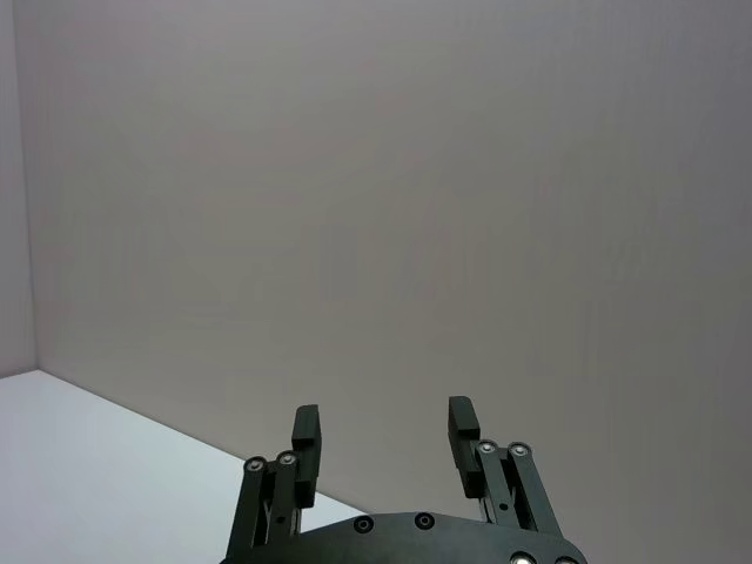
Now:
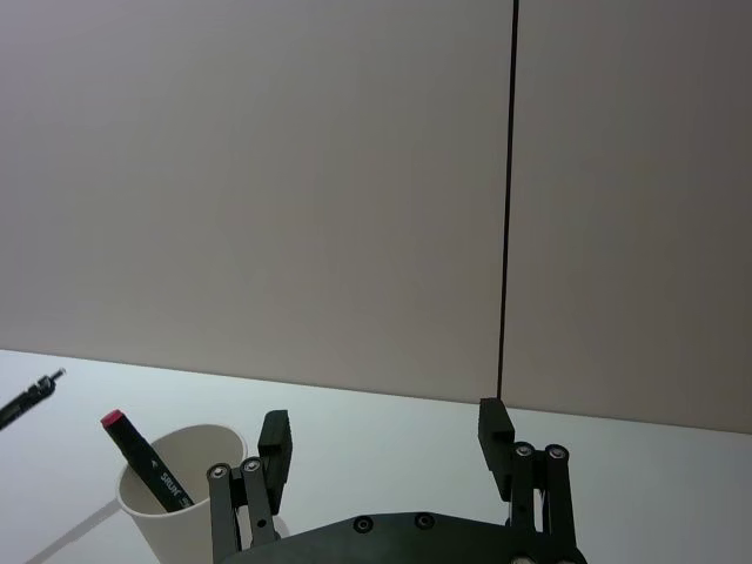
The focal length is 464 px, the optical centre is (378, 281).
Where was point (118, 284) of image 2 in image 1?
[261, 364]
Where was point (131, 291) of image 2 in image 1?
[272, 377]
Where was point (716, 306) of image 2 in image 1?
out of view
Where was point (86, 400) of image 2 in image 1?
[179, 501]
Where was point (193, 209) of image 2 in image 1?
[385, 296]
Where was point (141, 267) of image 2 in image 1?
[296, 351]
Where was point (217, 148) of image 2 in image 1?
[444, 227]
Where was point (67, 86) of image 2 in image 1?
[291, 132]
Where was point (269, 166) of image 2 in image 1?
[509, 261]
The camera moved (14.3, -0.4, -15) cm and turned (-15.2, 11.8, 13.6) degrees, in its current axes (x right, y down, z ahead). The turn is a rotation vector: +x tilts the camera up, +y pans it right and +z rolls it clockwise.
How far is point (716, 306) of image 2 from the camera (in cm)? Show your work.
In image 1: out of view, so can't triangulate
Estimated depth: about 49.7 cm
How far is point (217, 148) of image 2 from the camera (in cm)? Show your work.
In image 1: (444, 227)
Lens distortion: small
Corrected for the turn = (444, 227) rotated by (15.2, -11.8, -13.6) degrees = (319, 93)
Disparity in x = 319 - 217 = 102 px
Pixels from centre = 319 - 378 = -59 px
Depth = (focal length * move right - pixels from centre * move ahead) / disparity = (464 * 14.3 - (-59) * (-15)) / 102 = (6635.2 - 885) / 102 = 5750.2 / 102 = 56.4 cm
